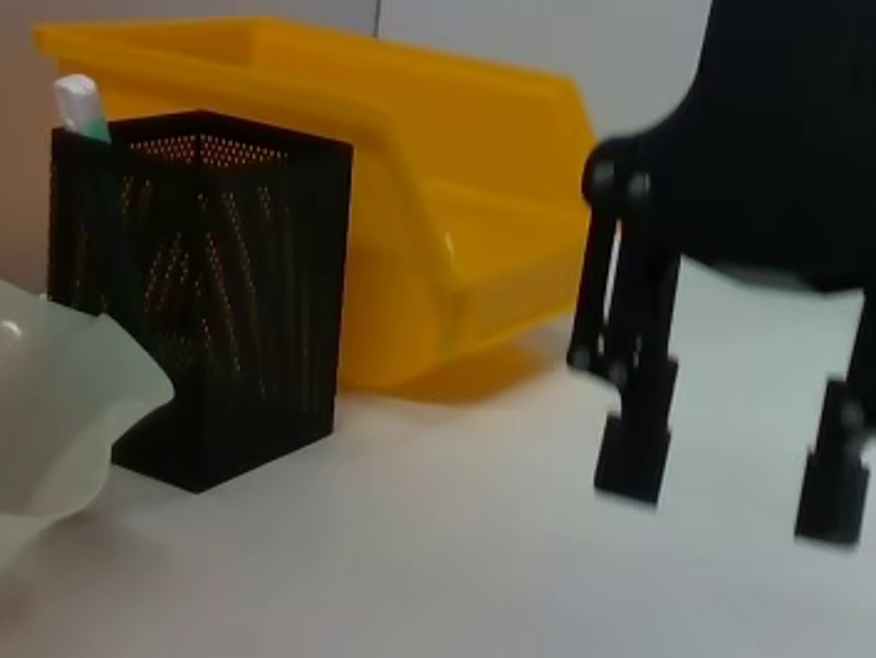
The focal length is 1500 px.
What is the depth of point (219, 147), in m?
0.556
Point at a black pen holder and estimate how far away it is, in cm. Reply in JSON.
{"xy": [201, 295], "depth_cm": 48.3}
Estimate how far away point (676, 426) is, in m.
0.601
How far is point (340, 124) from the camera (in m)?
0.561
